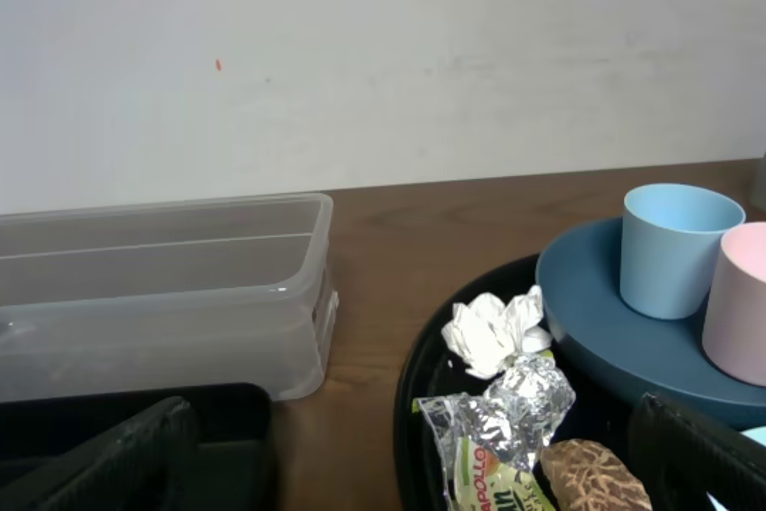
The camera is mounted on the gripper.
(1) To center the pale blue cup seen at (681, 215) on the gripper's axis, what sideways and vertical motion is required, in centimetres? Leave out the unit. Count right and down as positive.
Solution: (+20.1, +5.2)
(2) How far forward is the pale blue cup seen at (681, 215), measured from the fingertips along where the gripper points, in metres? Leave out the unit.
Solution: 0.253
